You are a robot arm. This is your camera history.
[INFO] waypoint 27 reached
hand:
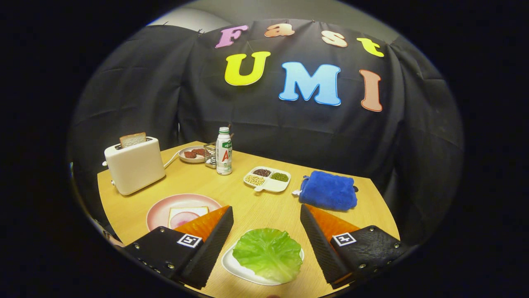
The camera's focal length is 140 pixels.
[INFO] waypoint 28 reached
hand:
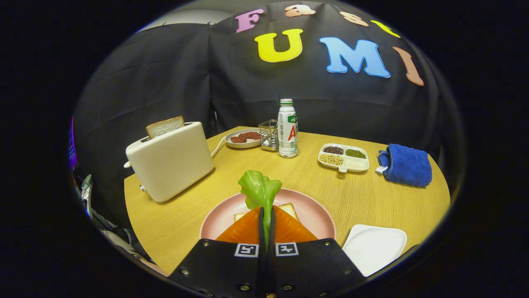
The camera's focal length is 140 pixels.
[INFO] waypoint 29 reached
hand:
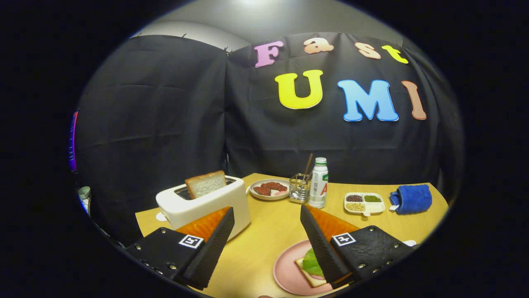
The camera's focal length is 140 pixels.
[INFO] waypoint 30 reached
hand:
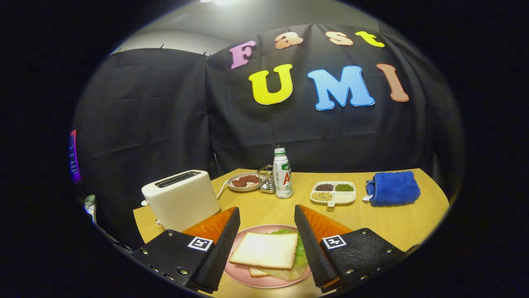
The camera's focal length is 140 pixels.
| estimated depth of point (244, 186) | 59.7 centimetres |
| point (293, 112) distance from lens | 74.9 centimetres |
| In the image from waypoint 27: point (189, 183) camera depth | 43.1 centimetres |
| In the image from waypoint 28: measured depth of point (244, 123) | 91.0 centimetres |
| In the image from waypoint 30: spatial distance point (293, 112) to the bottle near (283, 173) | 47.0 centimetres |
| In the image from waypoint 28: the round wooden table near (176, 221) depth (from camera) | 20.9 centimetres |
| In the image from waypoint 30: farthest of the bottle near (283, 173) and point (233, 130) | point (233, 130) |
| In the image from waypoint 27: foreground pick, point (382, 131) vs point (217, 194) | point (217, 194) |
